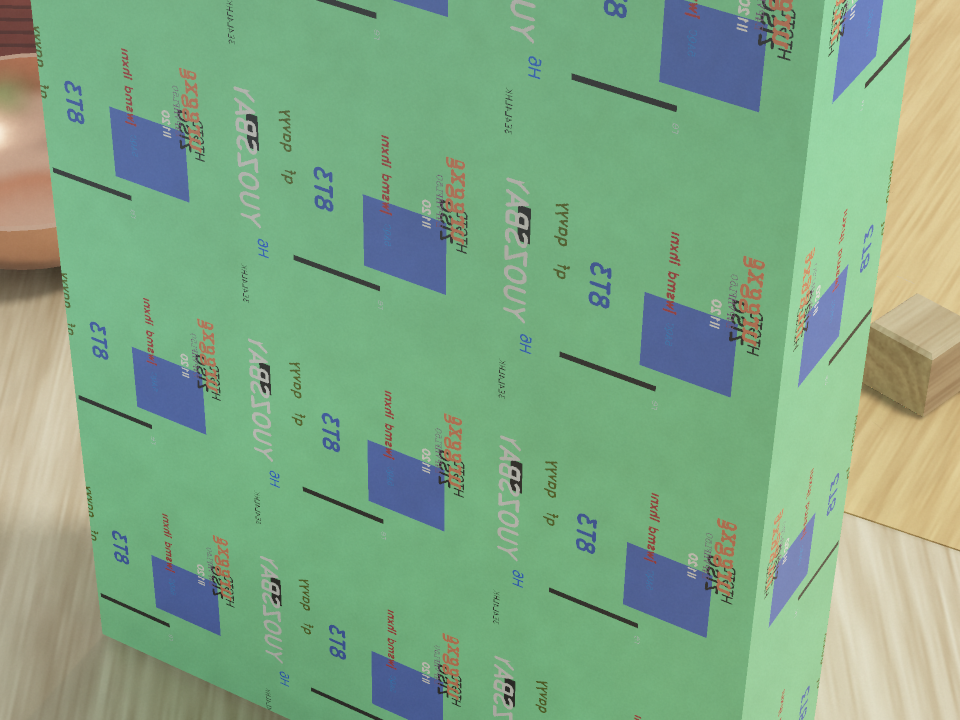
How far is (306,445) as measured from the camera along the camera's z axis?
62.8cm

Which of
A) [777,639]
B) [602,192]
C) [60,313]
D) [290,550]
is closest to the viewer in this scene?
[602,192]

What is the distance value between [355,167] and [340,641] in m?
0.160

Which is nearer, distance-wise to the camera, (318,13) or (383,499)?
(318,13)

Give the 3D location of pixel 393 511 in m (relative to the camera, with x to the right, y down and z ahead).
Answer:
(-0.023, 0.040, 0.624)

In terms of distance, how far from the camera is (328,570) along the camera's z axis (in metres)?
0.651

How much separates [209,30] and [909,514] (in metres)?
0.319

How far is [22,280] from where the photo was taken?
87.2 cm

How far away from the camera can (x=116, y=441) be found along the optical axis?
2.198ft

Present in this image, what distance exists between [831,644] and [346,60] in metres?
0.275

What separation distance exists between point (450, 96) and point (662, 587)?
0.445 feet

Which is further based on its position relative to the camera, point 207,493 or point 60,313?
point 60,313

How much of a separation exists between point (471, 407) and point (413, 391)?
17 millimetres

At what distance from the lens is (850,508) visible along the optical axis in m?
0.776

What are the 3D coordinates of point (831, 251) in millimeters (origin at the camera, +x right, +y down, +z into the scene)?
(79, -24, 533)

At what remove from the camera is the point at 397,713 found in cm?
66.9

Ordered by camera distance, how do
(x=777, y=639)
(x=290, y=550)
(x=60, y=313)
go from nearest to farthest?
(x=777, y=639)
(x=290, y=550)
(x=60, y=313)

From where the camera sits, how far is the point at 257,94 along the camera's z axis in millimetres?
569

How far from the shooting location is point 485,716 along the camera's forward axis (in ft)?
2.130

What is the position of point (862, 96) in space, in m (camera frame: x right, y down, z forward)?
(0.083, -0.057, 0.516)

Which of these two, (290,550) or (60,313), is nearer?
(290,550)

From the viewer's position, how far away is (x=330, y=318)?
0.597 meters
